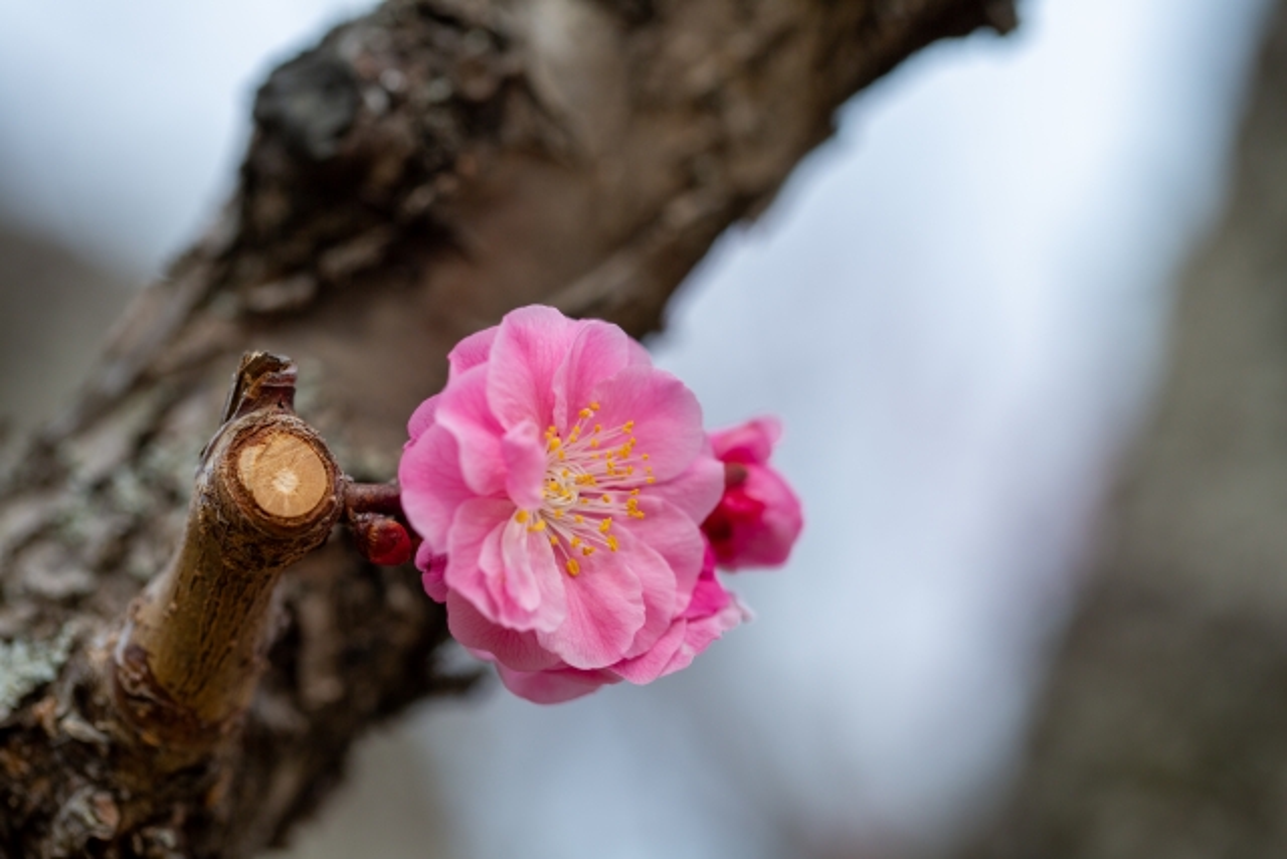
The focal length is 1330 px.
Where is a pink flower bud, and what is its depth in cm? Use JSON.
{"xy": [753, 499], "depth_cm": 10.7}
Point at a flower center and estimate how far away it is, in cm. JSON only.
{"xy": [588, 487], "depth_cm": 9.8}
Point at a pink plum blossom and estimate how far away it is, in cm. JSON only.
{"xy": [568, 507], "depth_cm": 9.7}
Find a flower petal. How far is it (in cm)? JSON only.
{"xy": [473, 431], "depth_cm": 8.5}
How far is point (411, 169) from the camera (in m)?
0.14
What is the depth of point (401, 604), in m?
0.14
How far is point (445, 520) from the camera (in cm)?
8.4
